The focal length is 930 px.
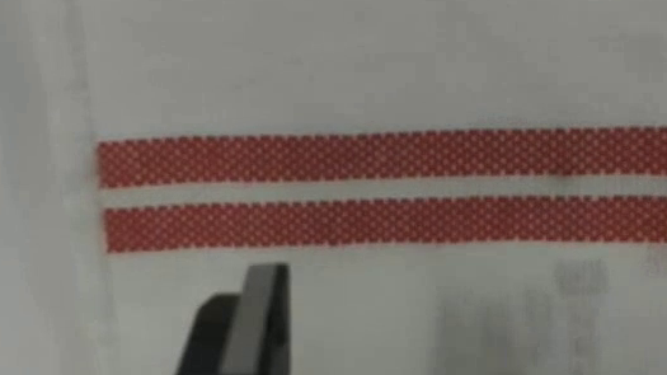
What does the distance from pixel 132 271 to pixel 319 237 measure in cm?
4.5

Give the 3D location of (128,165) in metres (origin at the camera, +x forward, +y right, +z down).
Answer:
(0.215, -0.047, -0.005)

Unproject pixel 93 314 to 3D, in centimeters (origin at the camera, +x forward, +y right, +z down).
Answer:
(22.9, -5.8, 3.1)

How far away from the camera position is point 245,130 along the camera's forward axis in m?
0.211

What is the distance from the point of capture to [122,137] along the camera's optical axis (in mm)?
215

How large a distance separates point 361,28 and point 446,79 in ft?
0.071

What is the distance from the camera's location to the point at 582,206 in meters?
0.209

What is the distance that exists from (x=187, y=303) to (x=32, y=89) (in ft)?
0.200

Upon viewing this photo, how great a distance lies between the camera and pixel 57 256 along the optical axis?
0.743 ft

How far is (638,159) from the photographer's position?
0.205m

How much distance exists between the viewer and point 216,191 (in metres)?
0.214

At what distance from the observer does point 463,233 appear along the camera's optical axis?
21.2 centimetres

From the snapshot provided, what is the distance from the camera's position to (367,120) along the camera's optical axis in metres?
0.208

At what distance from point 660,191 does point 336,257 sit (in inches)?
2.94

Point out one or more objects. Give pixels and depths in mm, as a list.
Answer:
- towel (433, 94): 205 mm
